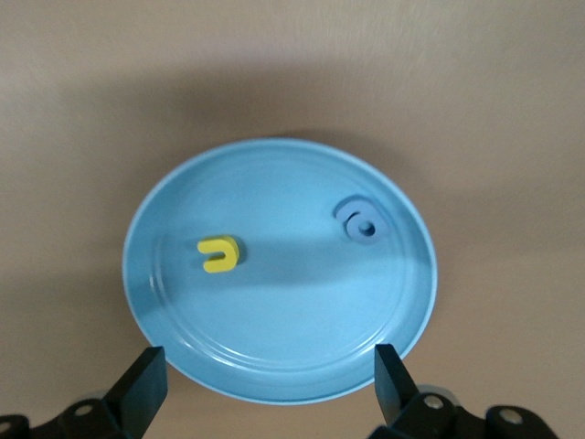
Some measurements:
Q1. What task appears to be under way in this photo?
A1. The robot may be picking up or placing small letter- or number-shaped pieces on a plate.

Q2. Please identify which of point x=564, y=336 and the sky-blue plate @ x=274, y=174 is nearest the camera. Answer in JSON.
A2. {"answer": "sky-blue plate @ x=274, y=174"}

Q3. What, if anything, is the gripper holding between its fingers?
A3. The gripper is not holding anything between its fingers.

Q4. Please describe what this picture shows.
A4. The picture shows a light blue plate on a plain beige-brown surface, with a yellow U-shaped piece and a blue curved piece with a hole on it, and two black gripper fingers at the bottom edge.

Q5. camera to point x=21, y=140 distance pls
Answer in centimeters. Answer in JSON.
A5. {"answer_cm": 21.4}

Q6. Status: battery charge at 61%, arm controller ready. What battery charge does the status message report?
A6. 61%

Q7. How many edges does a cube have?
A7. Twelve edges

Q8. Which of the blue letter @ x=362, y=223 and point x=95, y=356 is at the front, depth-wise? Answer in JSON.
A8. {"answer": "blue letter @ x=362, y=223"}

